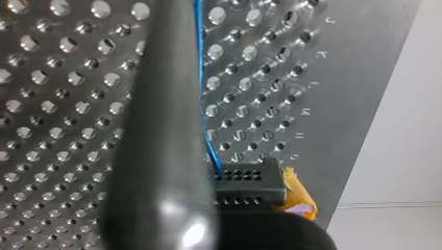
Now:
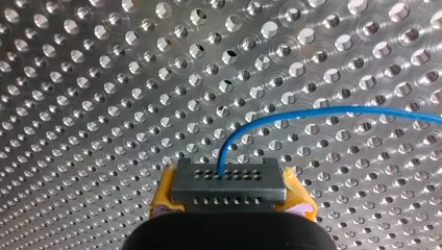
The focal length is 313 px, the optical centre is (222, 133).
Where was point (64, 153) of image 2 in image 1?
out of view
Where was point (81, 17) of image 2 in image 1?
out of view
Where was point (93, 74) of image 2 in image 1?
out of view
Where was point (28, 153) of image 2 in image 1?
out of view
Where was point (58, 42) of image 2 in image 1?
out of view
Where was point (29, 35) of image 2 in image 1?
out of view
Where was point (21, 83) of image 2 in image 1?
out of view
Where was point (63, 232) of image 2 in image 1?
out of view
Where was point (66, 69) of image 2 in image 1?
out of view
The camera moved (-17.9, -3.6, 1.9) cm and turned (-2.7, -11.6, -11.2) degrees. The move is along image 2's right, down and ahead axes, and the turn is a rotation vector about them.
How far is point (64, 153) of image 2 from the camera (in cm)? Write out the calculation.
Match in image 1: out of view, so can't triangulate
Depth by eye ≈ 27.5 cm
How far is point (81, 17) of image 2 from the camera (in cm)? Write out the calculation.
Match in image 1: out of view, so can't triangulate
Depth by eye ≈ 18.9 cm
